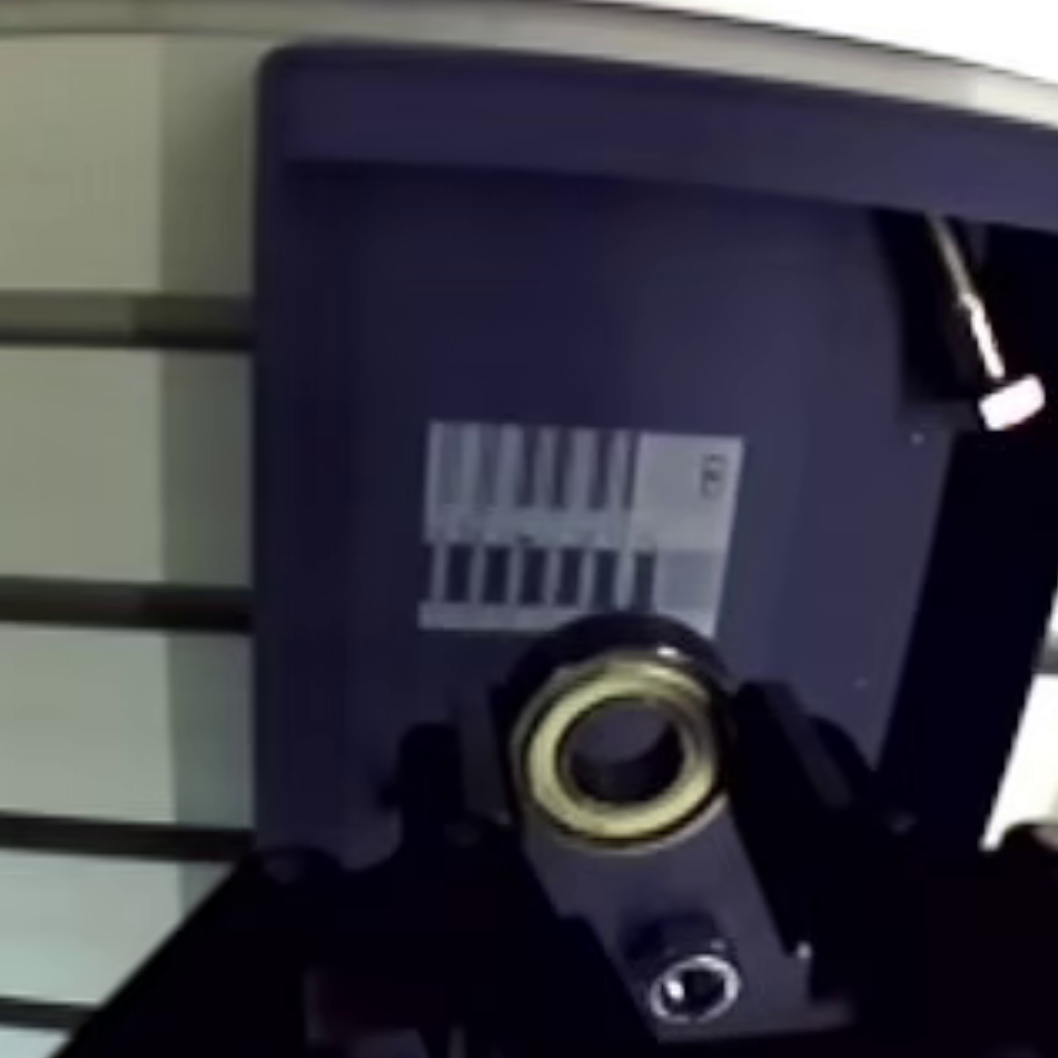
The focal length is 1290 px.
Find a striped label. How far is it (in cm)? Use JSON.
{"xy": [582, 522], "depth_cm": 20.3}
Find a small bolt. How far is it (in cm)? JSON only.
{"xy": [969, 332], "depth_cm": 17.8}
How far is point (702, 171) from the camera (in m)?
0.16
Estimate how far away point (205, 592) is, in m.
0.22
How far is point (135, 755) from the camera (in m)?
0.23
